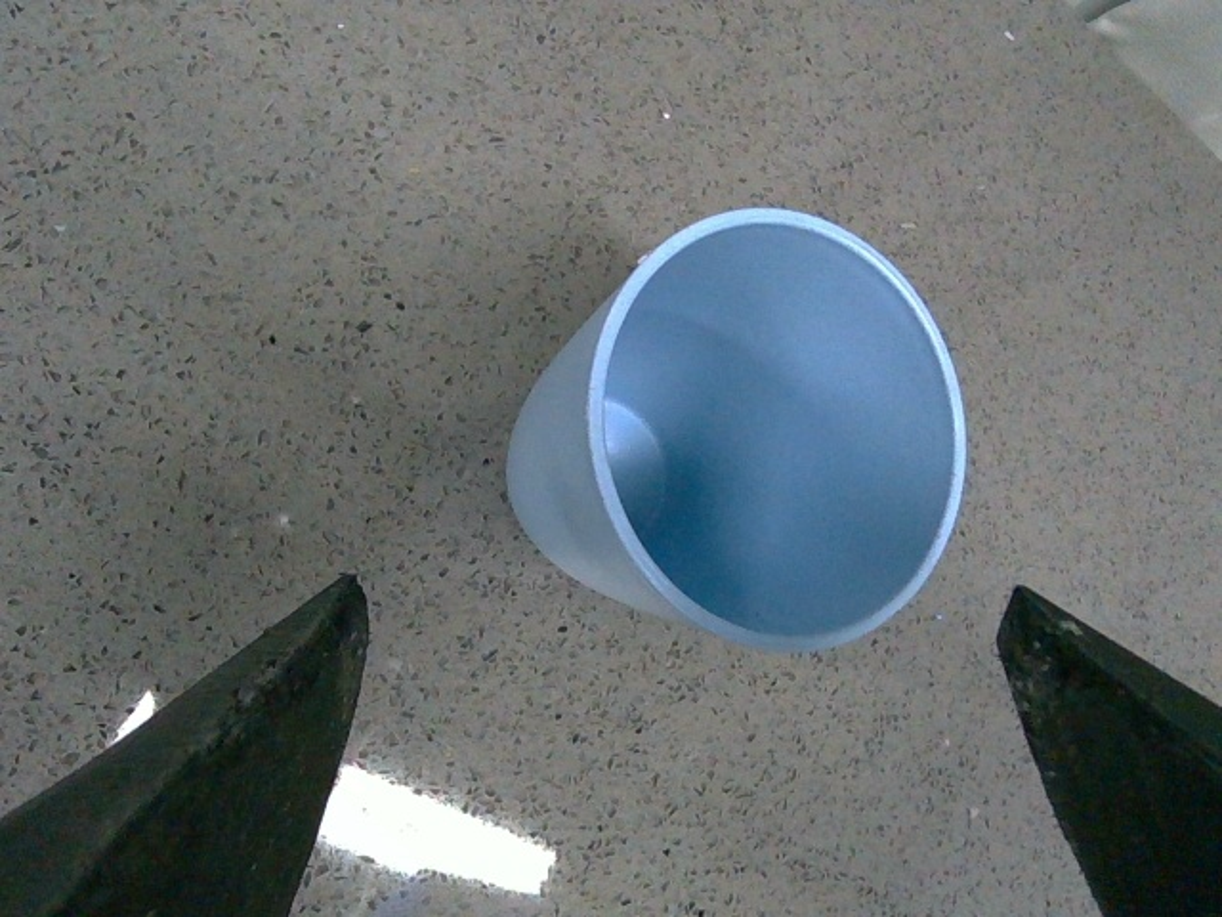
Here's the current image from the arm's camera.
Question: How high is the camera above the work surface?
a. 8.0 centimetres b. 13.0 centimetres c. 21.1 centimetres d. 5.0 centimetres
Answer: c

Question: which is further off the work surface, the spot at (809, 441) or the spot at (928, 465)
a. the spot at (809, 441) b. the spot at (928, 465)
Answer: b

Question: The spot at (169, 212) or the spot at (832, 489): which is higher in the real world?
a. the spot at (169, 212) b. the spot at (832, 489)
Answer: b

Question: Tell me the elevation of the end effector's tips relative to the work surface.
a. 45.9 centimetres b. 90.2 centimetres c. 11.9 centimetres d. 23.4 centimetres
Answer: c

